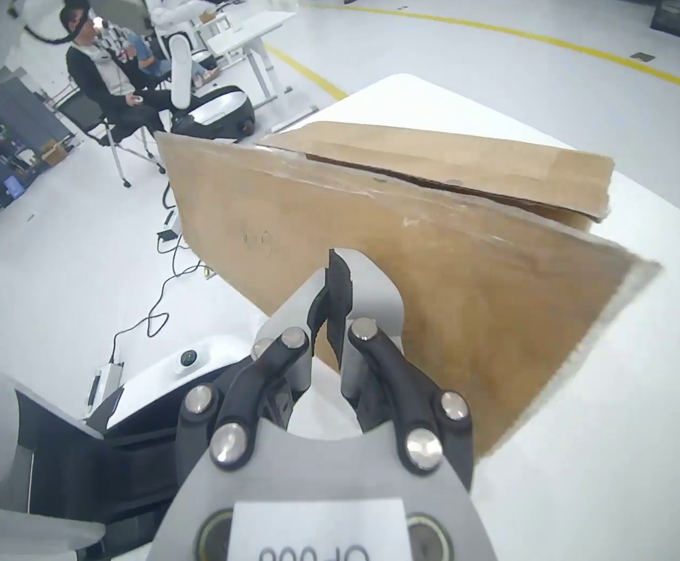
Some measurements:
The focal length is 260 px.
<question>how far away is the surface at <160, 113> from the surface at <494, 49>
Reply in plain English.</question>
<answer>9.7 ft or so.</answer>
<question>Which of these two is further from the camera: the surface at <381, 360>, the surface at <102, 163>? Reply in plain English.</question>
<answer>The surface at <102, 163> is farther.</answer>
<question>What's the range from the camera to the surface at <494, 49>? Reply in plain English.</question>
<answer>I'd say 5.8 ft.</answer>
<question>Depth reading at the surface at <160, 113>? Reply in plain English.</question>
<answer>The surface at <160, 113> sits about 7.4 ft away.</answer>
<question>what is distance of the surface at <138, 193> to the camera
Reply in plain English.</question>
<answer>I'd say 7.2 ft.</answer>
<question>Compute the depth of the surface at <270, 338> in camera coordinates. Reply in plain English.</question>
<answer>The surface at <270, 338> sits about 0.3 ft away.</answer>
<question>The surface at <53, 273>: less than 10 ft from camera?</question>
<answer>Yes.</answer>
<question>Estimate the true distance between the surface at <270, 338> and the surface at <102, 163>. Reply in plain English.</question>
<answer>About 14.6 ft.</answer>
